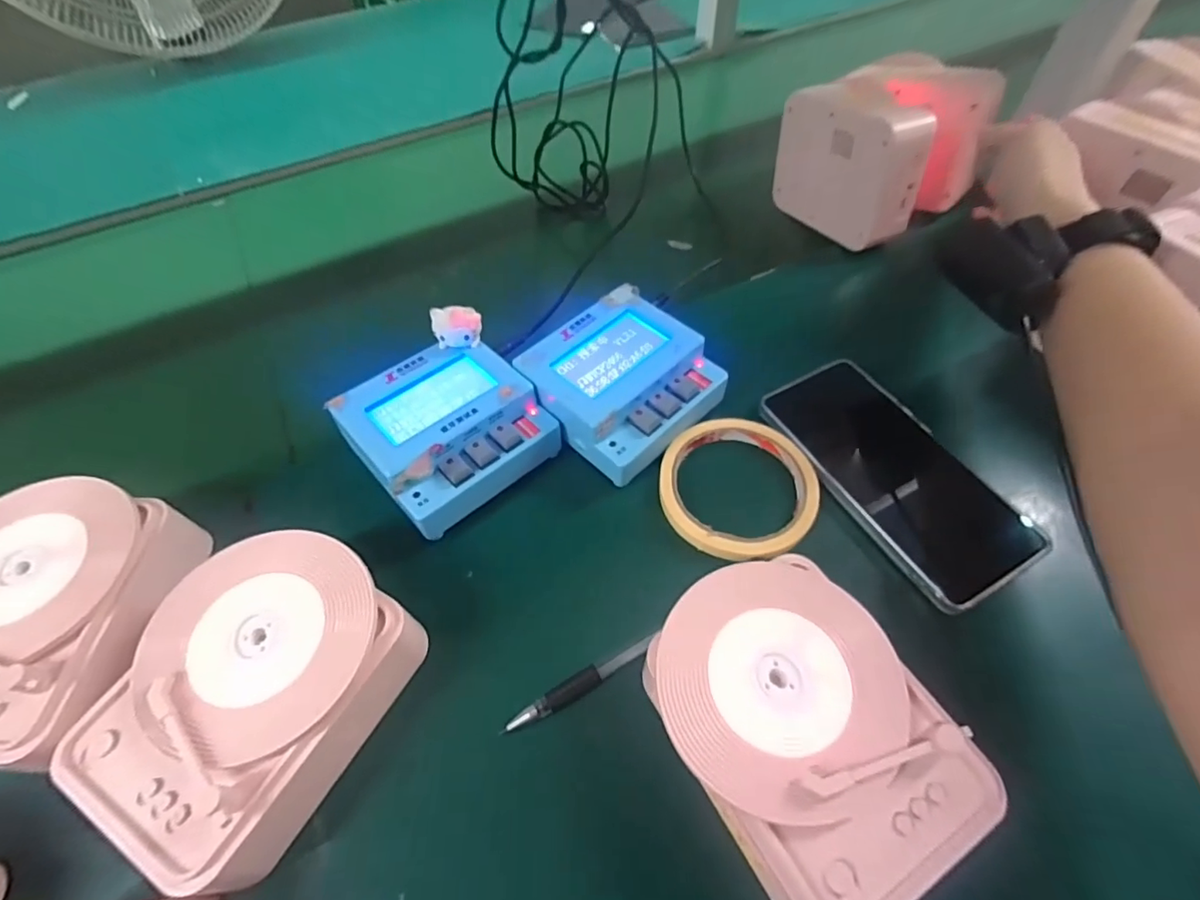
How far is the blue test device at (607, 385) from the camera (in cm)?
35.9
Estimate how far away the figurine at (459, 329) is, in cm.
34.8
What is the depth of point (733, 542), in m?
0.33
